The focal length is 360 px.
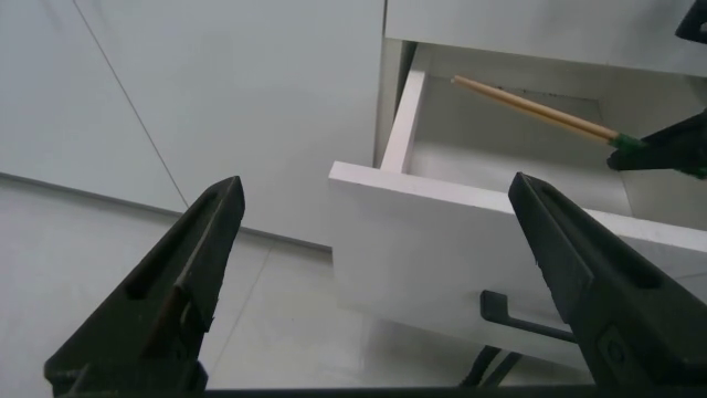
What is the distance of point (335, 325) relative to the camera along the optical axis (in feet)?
2.192

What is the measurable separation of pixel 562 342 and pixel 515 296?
0.083 m

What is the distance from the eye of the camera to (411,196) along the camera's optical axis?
240mm

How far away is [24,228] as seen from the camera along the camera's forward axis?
80.7cm

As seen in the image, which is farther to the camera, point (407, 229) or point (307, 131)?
point (307, 131)

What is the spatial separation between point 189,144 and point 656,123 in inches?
25.08

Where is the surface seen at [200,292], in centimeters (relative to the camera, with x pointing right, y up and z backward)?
(-3.7, -2.2, -9.0)

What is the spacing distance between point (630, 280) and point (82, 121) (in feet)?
2.458

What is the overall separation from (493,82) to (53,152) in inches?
32.63

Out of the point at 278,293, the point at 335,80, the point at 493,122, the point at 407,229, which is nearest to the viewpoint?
the point at 407,229

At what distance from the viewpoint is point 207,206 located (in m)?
0.108

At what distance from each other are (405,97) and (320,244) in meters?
0.449

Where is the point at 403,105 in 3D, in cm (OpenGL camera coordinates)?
(5.2, 9.6, -35.6)

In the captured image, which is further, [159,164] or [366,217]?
[159,164]

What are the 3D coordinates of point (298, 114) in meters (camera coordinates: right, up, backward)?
(-0.067, 0.116, -0.474)

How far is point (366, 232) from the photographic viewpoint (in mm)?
282

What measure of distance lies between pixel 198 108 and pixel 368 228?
1.188 ft

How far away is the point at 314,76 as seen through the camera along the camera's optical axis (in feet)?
1.403

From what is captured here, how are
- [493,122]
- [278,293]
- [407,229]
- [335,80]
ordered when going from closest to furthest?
[407,229], [335,80], [493,122], [278,293]

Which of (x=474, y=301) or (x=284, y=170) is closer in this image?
(x=474, y=301)

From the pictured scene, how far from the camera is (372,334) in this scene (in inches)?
25.95

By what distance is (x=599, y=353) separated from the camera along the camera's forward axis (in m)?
0.084

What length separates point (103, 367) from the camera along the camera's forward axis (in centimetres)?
6.4
